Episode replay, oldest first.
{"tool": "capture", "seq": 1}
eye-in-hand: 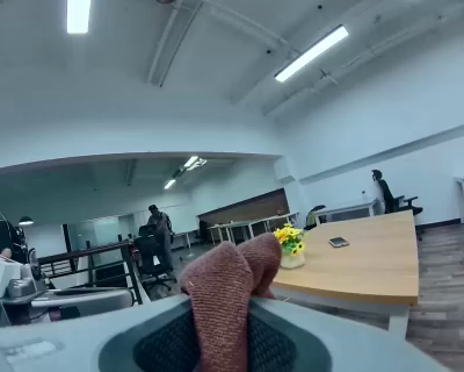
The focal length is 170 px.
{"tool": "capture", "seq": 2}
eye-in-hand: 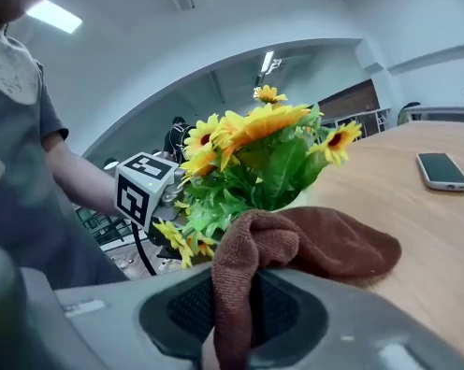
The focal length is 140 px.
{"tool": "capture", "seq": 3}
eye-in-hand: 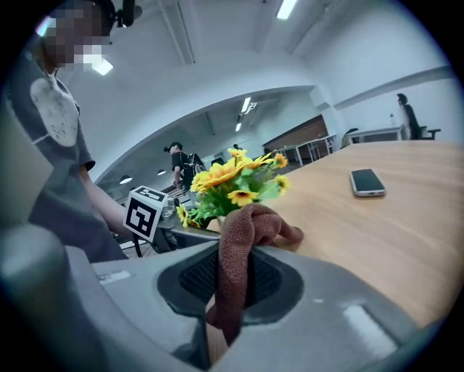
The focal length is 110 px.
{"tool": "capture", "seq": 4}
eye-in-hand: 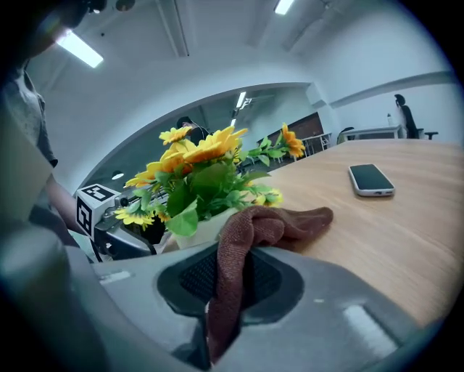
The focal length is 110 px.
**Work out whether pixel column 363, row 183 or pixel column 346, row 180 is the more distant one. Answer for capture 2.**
The farther one is pixel column 346, row 180.

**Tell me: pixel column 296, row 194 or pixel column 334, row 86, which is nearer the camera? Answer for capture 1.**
Looks like pixel column 334, row 86.

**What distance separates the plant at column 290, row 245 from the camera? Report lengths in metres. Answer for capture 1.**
I'd estimate 0.65 m.

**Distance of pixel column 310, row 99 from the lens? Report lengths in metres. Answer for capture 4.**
About 2.08 m.

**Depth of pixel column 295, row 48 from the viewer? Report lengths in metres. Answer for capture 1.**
It's 2.20 m away.

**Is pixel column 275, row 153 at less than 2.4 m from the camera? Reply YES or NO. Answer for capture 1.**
NO

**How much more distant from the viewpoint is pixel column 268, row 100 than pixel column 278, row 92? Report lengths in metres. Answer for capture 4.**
Just about 0.75 m.

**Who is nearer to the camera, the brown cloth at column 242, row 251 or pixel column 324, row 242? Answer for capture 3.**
The closer one is the brown cloth at column 242, row 251.

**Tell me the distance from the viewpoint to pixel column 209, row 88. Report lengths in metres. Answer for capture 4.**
Depth: 1.57 m.

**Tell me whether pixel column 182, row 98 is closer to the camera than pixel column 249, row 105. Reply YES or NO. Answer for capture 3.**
YES

